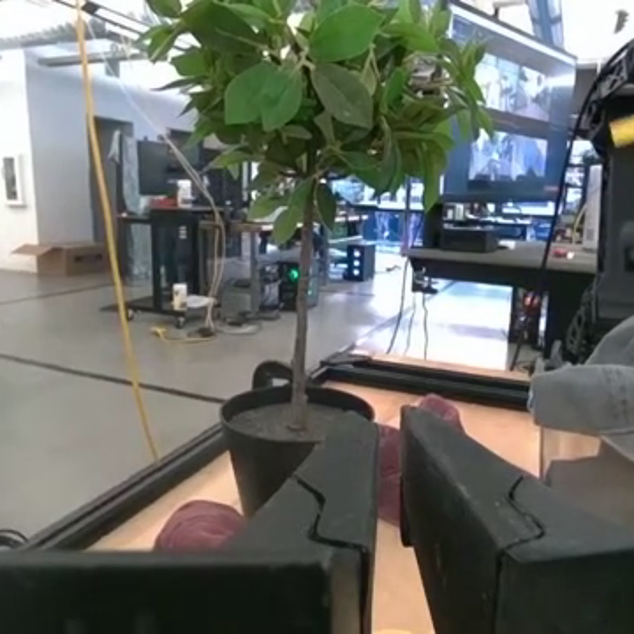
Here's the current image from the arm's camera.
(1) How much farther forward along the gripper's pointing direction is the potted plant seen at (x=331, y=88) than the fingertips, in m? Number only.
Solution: 0.333
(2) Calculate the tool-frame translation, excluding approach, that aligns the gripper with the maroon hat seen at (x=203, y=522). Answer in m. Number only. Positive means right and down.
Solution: [-0.092, 0.189]
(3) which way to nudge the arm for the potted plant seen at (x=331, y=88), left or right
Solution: left
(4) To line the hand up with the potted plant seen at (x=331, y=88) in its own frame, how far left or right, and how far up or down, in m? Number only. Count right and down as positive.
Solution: [-0.011, -0.074]
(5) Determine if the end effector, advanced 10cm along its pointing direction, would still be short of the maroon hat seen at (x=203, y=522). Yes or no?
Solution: yes
